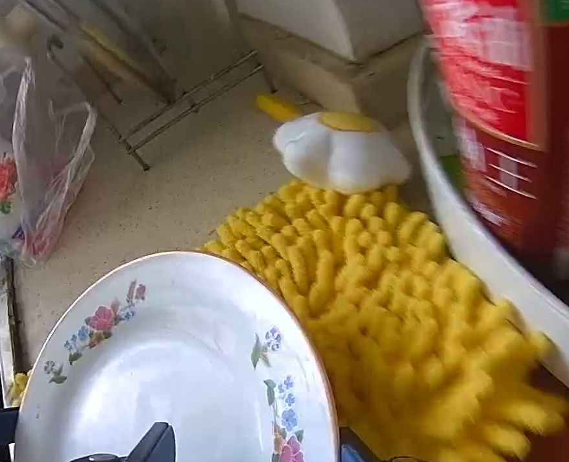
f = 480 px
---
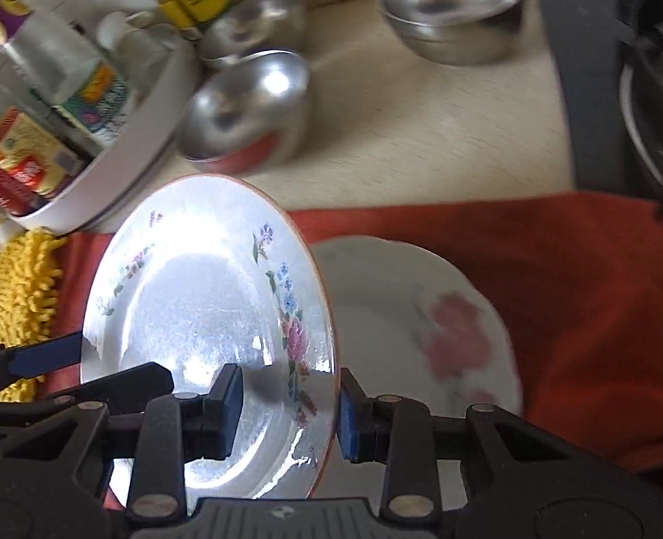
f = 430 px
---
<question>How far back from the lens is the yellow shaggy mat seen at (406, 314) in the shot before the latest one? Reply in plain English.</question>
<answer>Looks like 18.5 cm.</answer>
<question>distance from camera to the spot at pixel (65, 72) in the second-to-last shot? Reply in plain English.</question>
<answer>It's roughly 30.9 cm from the lens.</answer>
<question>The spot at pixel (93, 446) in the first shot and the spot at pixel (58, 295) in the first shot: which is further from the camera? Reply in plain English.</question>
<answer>It would be the spot at pixel (58, 295) in the first shot.</answer>
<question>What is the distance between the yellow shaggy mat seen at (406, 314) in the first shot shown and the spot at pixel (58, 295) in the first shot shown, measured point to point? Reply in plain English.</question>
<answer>Estimated: 24.7 cm.</answer>
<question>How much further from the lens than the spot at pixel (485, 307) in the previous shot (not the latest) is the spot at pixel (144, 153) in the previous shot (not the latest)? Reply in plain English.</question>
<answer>It's 22.1 cm farther away.</answer>
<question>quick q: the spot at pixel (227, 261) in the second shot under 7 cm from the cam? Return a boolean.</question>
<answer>False</answer>
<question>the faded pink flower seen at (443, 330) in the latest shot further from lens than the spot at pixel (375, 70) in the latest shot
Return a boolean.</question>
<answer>False</answer>
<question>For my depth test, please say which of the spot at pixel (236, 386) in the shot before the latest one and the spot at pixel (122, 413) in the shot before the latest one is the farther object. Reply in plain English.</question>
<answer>The spot at pixel (122, 413) in the shot before the latest one.</answer>
